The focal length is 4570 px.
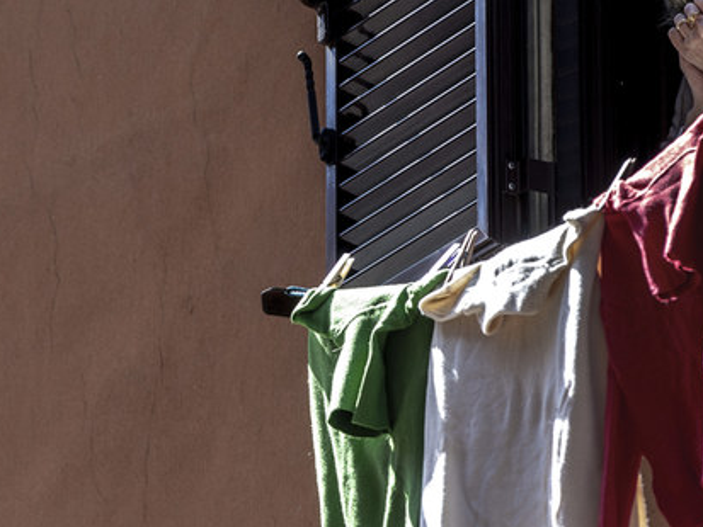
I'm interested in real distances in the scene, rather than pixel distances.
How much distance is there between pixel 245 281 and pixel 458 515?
2994mm

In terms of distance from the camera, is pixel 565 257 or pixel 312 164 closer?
pixel 565 257

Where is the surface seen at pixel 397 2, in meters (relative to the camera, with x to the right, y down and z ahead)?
(0.08, -0.44, 7.77)

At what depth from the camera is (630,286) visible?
19.4ft

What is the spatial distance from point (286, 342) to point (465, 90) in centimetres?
146

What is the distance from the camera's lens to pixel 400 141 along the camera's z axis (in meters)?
7.66

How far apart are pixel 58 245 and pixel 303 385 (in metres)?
1.48

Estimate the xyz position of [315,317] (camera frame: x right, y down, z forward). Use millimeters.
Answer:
(-54, 81, 6934)

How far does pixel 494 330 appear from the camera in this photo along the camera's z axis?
621 centimetres

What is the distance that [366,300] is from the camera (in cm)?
676

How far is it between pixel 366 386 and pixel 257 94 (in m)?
2.80

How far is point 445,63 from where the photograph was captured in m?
7.56

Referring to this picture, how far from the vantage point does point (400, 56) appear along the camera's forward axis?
304 inches

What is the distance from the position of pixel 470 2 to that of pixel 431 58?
17 centimetres

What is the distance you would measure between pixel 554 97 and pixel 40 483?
2.57 m

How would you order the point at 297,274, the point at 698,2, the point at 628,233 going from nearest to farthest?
the point at 628,233, the point at 698,2, the point at 297,274

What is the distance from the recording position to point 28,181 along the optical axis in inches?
405

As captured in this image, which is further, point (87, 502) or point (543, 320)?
point (87, 502)

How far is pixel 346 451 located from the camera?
22.1 feet

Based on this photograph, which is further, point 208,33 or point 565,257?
point 208,33

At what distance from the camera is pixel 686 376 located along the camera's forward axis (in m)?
5.70

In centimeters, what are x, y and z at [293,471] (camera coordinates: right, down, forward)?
(-11, 39, 862)

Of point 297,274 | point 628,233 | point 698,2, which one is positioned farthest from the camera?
point 297,274
